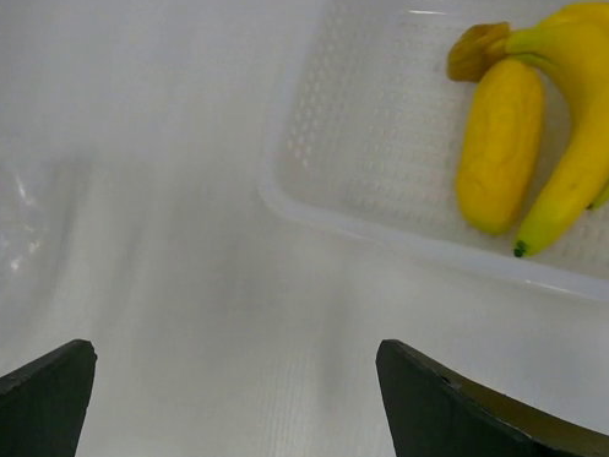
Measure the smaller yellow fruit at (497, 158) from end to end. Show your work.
Physical size ≈ 12.0 cm
Opposite edges: (482, 230), (519, 60)
Size in pixels = √((519 - 482)² + (230 - 60)²) = 174 px
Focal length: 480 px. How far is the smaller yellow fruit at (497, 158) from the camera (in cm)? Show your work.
Distance = focal length × physical size / size in pixels = 480 × 12.0 / 174 = 33.1 cm
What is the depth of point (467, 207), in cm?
33.6
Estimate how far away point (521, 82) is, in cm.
32.5
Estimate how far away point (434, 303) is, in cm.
36.5
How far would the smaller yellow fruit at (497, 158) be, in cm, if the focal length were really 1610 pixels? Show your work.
Distance = focal length × physical size / size in pixels = 1610 × 12.0 / 174 = 111.0 cm
